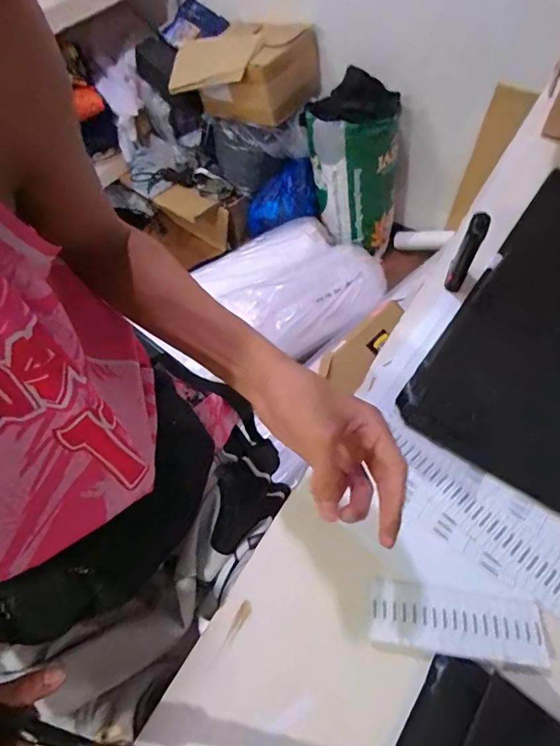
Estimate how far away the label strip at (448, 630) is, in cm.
33.4
